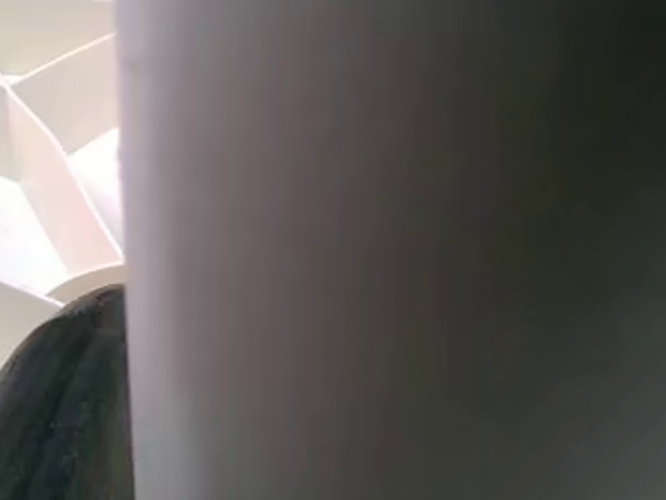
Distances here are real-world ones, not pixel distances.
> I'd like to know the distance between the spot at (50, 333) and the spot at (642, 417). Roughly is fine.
5 centimeters
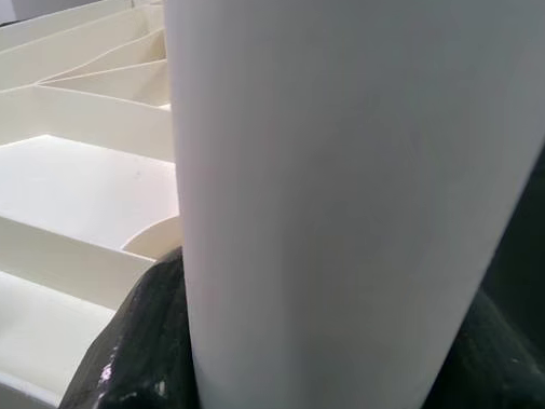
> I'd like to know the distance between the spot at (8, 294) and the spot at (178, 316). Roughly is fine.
13 centimeters
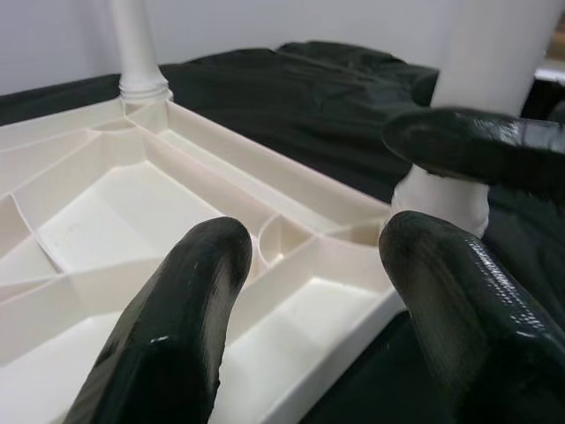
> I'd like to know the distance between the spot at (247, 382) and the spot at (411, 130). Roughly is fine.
12 centimeters
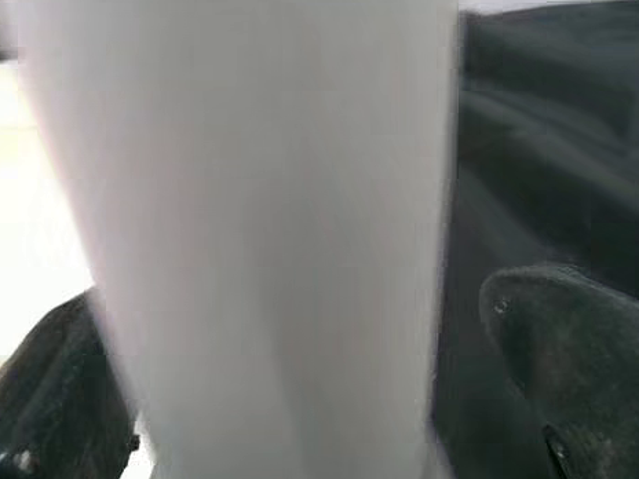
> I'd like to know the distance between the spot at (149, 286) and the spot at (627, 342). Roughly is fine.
6 centimeters
